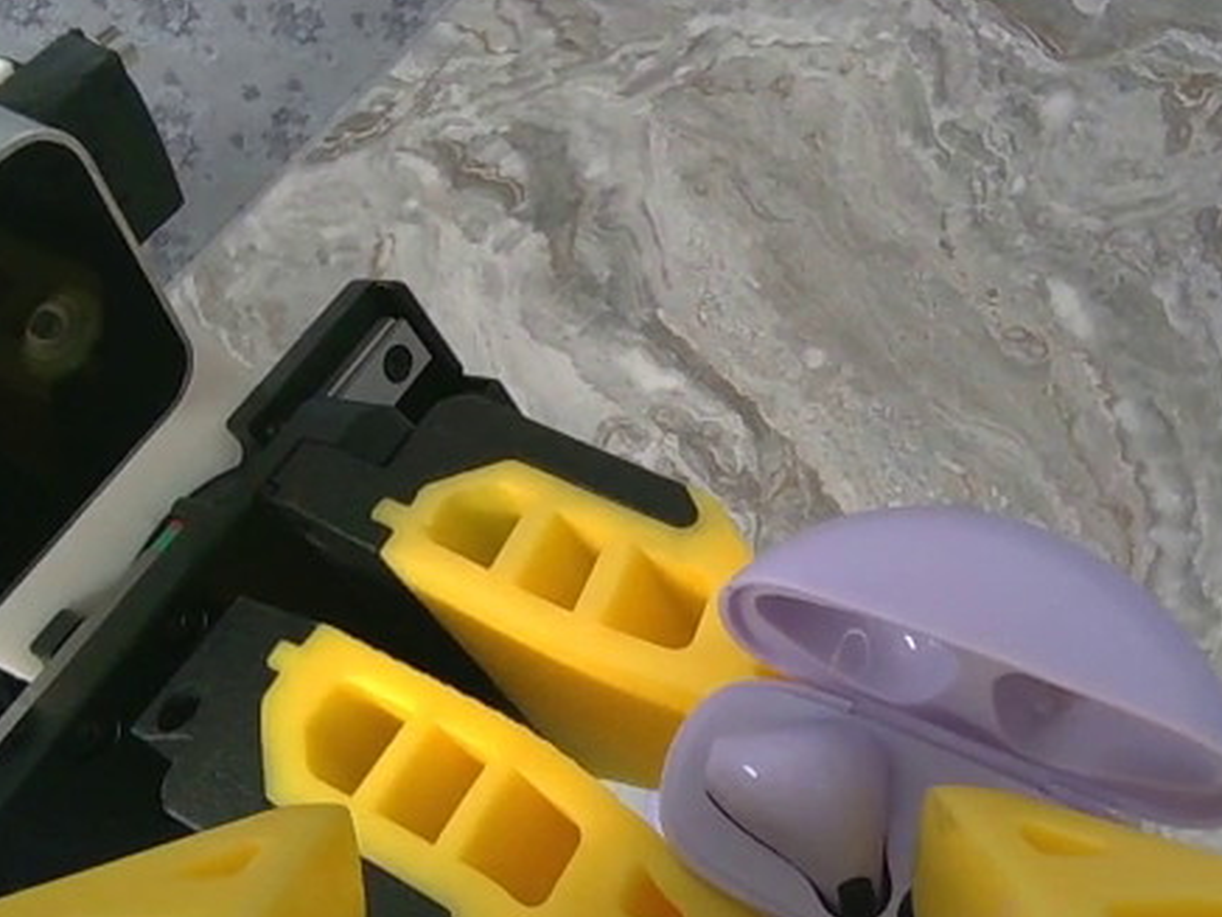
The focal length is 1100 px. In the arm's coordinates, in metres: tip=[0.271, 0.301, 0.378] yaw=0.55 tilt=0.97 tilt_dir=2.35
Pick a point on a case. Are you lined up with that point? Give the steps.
Case: at (999, 654)
Going straight down, the gripper lands at: (665, 857)
Gap right in the image: about 0.031 m
Gap up in the image: about 0.013 m
Image right, in the arm's axes = (cos(yaw), sin(yaw)) = (cos(0.55), sin(0.55)) = (0.853, 0.523)
Image up, in the arm's axes = (-sin(yaw), cos(yaw)) = (-0.523, 0.853)
Move = gap right * image right + gap up * image up = 0.031 * (0.853, 0.523) + 0.013 * (-0.523, 0.853) = (0.020, 0.027) m
Goal = tip + move = (0.271, 0.301) + (0.020, 0.027) = (0.291, 0.328) m
Length of the move = sqrt(0.020^2 + 0.027^2) = 0.034 m
Lined up (within 0.02 m)? 0.034 >= 0.02, so no
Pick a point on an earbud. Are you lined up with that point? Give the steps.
Earbud: at (802, 809)
Going straight down, the gripper lands at: (665, 857)
Gap right in the image: about 0.012 m
Gap up in the image: about 0.003 m
Image right, in the arm's axes = (cos(yaw), sin(yaw)) = (cos(0.55), sin(0.55)) = (0.853, 0.523)
Image up, in the arm's axes = (-sin(yaw), cos(yaw)) = (-0.523, 0.853)
Move = gap right * image right + gap up * image up = 0.012 * (0.853, 0.523) + 0.003 * (-0.523, 0.853) = (0.009, 0.009) m
Goal = tip + move = (0.271, 0.301) + (0.009, 0.009) = (0.280, 0.310) m
Length of the move = sqrt(0.009^2 + 0.009^2) = 0.013 m
Lined up (within 0.02 m)? 0.013 < 0.02, so yes
